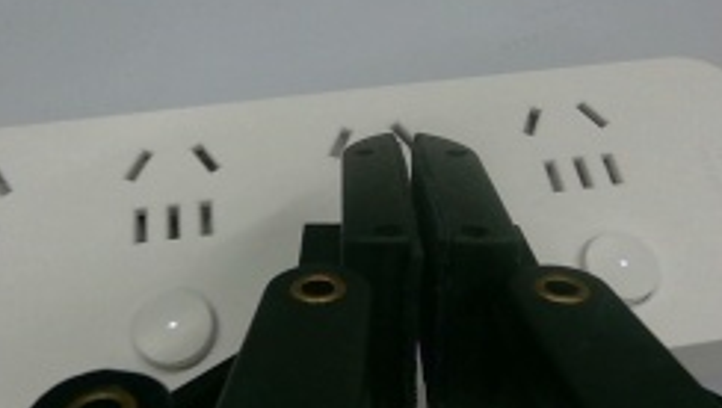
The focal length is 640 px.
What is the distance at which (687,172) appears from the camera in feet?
0.446

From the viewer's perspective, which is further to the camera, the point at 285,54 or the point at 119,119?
the point at 285,54

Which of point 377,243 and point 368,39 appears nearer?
point 377,243

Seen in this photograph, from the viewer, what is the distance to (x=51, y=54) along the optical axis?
0.192 meters

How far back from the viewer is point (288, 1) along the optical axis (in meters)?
0.205

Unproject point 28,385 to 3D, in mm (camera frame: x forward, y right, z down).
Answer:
(110, -58, 32)

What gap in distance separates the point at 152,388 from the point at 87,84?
0.147m

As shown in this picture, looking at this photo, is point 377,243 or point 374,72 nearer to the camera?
point 377,243

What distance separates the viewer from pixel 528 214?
13.0 cm

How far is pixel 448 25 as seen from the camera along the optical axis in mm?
201

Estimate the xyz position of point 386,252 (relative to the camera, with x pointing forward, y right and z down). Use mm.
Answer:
(82, 3, 6)

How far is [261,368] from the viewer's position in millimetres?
64

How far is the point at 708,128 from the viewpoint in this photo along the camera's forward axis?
0.142m

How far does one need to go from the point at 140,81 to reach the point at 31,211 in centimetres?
7.2

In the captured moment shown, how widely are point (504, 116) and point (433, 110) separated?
0.052 feet

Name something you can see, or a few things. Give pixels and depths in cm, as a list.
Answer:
- strip (702,167): 13.7 cm

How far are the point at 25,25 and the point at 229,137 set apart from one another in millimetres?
104

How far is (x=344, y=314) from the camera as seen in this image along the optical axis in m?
0.072
